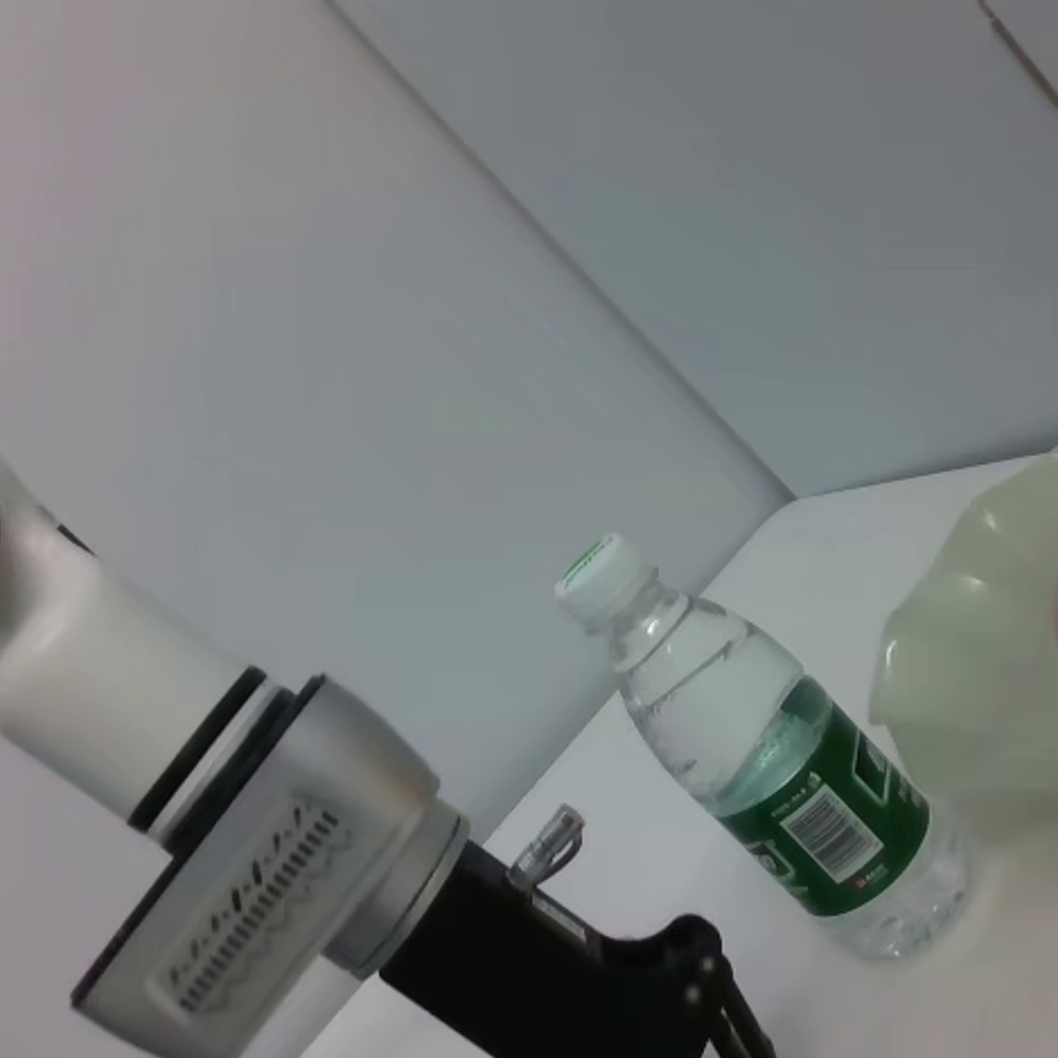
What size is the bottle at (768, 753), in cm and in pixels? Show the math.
Physical size ≈ 18.0 cm
Edge pixels: (577, 562), (944, 929)
Apparent size = √((944 − 577)² + (929 − 562)²) = 519 px
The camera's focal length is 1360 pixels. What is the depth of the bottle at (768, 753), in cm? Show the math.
Distance = focal length × physical size / apparent size = 1360 × 18.0 / 519 = 47.2 cm
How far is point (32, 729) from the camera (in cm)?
38.9
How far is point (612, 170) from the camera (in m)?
0.81
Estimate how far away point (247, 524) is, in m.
0.87
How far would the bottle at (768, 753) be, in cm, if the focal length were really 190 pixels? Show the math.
Distance = focal length × physical size / apparent size = 190 × 18.0 / 519 = 6.6 cm
